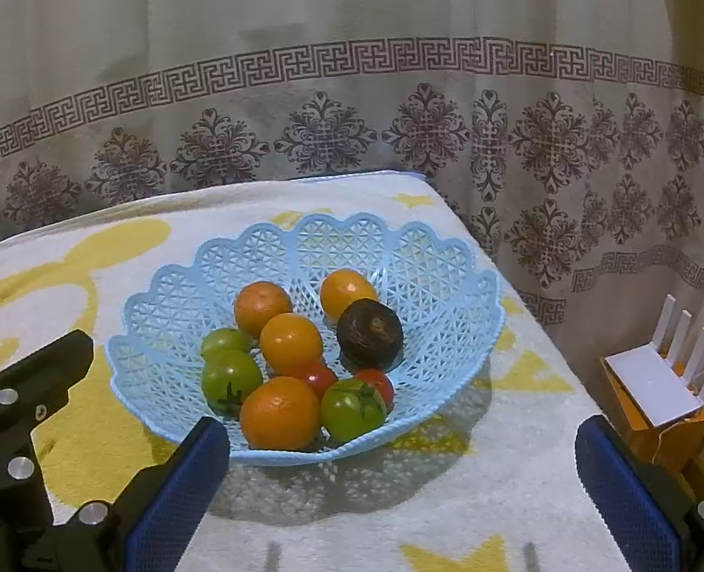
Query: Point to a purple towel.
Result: I can't find the purple towel in this picture.
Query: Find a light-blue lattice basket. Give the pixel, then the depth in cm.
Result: (439, 290), 27 centimeters
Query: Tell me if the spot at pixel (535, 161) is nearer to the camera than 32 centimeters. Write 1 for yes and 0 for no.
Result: 0
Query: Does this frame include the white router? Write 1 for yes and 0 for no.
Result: 1
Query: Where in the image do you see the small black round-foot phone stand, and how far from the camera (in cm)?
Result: I don't see the small black round-foot phone stand anywhere in the frame.
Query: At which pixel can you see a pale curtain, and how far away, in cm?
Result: (291, 15), 50 centimeters
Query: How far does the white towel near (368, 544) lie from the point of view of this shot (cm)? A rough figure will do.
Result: 16 centimeters
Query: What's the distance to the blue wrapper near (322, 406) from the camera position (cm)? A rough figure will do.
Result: I can't answer that: there isn't a blue wrapper in the photo.
